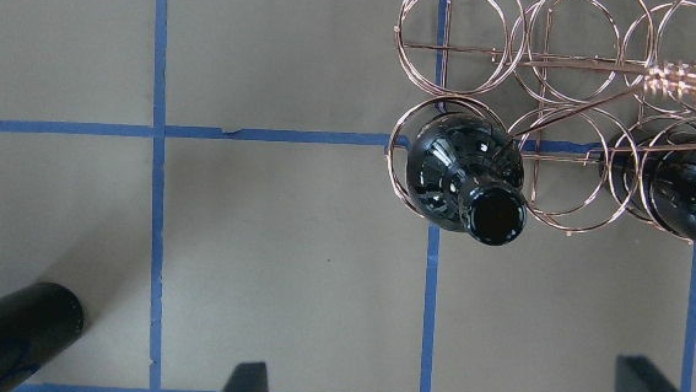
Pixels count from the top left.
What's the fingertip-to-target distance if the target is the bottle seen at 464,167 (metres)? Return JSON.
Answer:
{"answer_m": 0.17}
